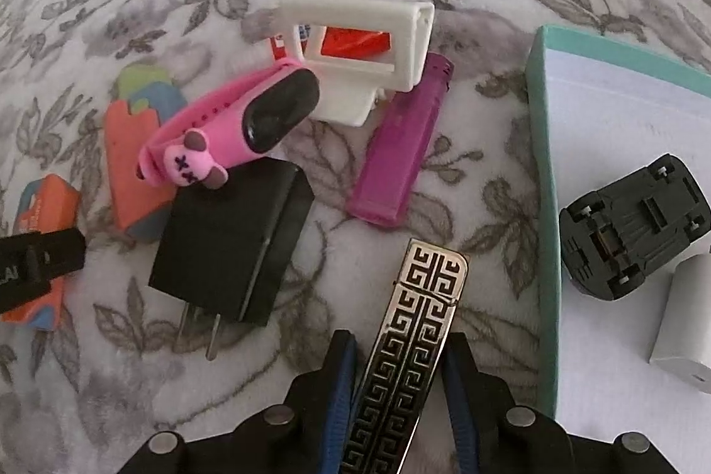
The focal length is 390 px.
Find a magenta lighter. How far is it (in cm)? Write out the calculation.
Location: (401, 150)
Endpoints: (376, 128), (427, 147)
Size in the image = sqrt((427 - 376)^2 + (147 - 128)^2) = 54 px
Real size: about 2.1 cm
Depth = focal length * real size / size in the image = 390 * 2.1 / 54 = 15.2 cm
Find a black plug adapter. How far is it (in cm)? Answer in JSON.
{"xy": [237, 245], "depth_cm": 10.8}
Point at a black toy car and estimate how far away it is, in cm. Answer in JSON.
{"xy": [632, 226], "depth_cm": 11.2}
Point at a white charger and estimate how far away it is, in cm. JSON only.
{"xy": [706, 327], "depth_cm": 9.8}
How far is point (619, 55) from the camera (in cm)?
14.0
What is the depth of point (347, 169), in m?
0.146
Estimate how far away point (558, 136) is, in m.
0.149
